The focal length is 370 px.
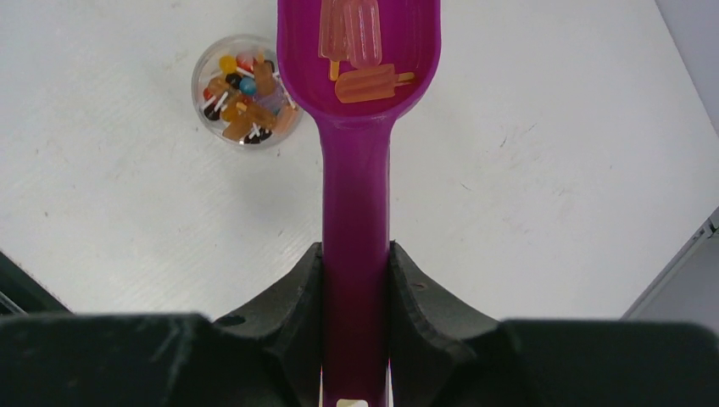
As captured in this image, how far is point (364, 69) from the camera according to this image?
0.123 metres

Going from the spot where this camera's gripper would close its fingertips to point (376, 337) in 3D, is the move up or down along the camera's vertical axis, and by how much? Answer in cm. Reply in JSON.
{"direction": "down", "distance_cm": 2.5}

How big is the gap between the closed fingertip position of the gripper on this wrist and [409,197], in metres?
0.240

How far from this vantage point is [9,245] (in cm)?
28.8

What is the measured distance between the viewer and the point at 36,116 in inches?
11.27

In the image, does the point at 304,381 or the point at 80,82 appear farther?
the point at 80,82

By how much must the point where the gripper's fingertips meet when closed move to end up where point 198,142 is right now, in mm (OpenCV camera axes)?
(-141, -74, 172)

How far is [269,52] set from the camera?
33.1cm

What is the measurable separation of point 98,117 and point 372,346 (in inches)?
12.07

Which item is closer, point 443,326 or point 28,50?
point 443,326

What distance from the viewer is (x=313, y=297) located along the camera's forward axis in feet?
0.319

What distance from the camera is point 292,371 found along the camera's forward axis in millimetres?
67

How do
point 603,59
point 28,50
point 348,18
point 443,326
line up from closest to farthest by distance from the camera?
point 443,326 < point 348,18 < point 28,50 < point 603,59

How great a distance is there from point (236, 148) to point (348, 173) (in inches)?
9.37

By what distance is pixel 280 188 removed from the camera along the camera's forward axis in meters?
0.343

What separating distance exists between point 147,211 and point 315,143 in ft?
0.523

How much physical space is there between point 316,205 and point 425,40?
24.7 centimetres

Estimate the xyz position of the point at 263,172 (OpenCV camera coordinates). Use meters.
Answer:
(-0.090, -0.032, 0.338)

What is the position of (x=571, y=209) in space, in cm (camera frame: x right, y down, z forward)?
(25.8, 0.3, 44.3)

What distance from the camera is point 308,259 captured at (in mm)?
123

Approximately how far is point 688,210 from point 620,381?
63.3 cm

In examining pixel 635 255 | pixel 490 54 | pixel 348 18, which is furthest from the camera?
pixel 635 255

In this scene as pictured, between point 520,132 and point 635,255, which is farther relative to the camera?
point 635,255

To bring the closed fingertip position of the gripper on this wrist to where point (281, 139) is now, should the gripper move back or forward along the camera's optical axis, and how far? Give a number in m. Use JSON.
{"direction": "forward", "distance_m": 0.179}

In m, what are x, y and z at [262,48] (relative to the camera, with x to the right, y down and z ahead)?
(-0.088, -0.143, 0.329)

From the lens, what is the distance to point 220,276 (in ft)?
1.095

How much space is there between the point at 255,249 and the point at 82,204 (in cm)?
14.4
